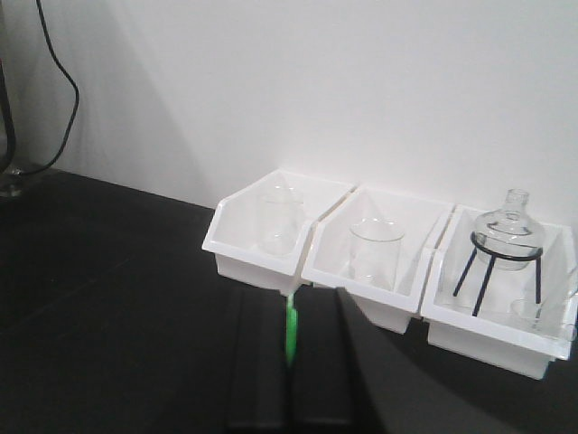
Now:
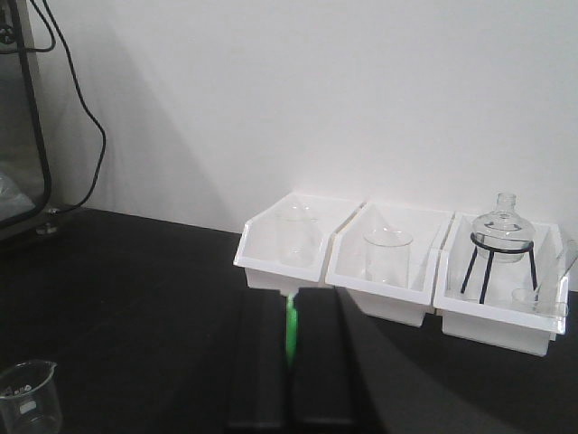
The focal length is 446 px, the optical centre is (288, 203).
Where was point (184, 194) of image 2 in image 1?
[161, 163]
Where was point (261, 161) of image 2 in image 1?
[245, 132]
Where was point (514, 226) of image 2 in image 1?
[523, 229]
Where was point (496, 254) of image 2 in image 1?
[498, 260]
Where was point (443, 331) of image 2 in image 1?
[429, 341]
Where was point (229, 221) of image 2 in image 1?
[209, 196]
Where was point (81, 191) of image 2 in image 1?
[51, 151]
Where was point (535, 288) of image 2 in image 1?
[538, 302]
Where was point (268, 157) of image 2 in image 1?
[253, 129]
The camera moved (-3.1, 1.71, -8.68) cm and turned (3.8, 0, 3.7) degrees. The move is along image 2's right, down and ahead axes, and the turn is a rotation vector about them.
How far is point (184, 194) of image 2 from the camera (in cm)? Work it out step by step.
Same point in image 1: (161, 163)
Lens distortion: small
Corrected for the turn = (161, 163) rotated by (-3.8, 0, -3.7) degrees = (160, 201)
Shift in x = 160 − 184 = -24 px
Pixels from centre = 160 − 288 = -128 px
Depth = (focal length × move right − pixels from centre × move ahead) / shift = (446 × (-3.1) − (-128) × (-8.68)) / (-24) = (-1382.6 − 1111.04) / (-24) = -2493.64 / (-24) = 103.9 cm
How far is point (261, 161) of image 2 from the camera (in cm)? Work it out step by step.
Same point in image 1: (245, 132)
Lens distortion: small
Corrected for the turn = (245, 132) rotated by (-3.8, 0, -3.7) degrees = (242, 165)
Shift in x = 242 − 261 = -19 px
Pixels from centre = 242 − 288 = -46 px
Depth = (focal length × move right − pixels from centre × move ahead) / shift = (446 × (-3.1) − (-46) × (-8.68)) / (-19) = (-1382.6 − 399.28) / (-19) = -1781.88 / (-19) = 93.8 cm
